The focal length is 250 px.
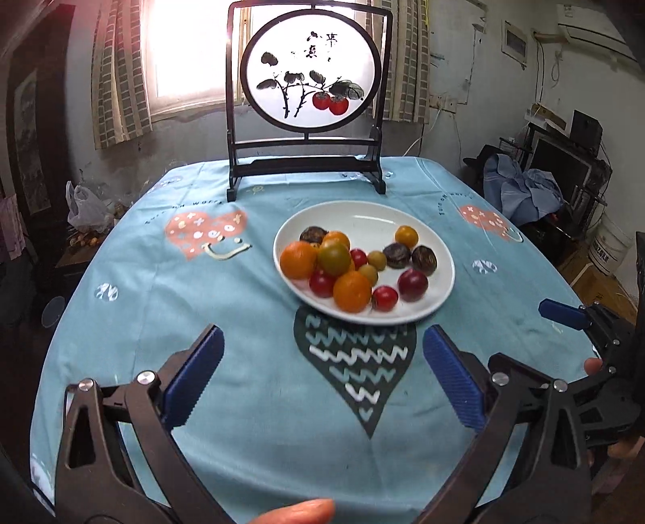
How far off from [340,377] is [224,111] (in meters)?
1.166

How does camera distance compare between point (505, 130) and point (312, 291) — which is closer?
point (312, 291)

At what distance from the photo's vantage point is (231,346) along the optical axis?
0.810 feet

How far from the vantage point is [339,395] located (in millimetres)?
213

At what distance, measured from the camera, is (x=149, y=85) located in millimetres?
765

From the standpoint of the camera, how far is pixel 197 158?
1047mm

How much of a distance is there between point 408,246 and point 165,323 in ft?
1.155

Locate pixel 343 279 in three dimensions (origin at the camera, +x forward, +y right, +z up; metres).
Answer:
(0.273, 0.023, -0.027)

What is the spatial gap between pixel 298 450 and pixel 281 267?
0.645 ft

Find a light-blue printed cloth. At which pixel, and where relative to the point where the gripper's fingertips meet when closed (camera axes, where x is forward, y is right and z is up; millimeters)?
[258,323], offset (144, -74, -43)

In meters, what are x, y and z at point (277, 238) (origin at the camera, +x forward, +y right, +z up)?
(0.344, -0.063, 0.024)

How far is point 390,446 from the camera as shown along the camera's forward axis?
0.554ft

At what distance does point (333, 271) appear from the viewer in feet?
0.902

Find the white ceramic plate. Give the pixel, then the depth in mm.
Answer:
(437, 282), 319 mm

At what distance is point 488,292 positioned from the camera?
12.39 inches

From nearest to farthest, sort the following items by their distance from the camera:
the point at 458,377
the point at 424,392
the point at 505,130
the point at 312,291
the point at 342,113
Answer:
the point at 458,377 → the point at 424,392 → the point at 312,291 → the point at 342,113 → the point at 505,130

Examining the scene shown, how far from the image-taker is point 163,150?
3.189 ft

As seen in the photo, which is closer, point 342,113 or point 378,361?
point 378,361

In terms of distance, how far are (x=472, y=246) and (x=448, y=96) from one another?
1136 millimetres
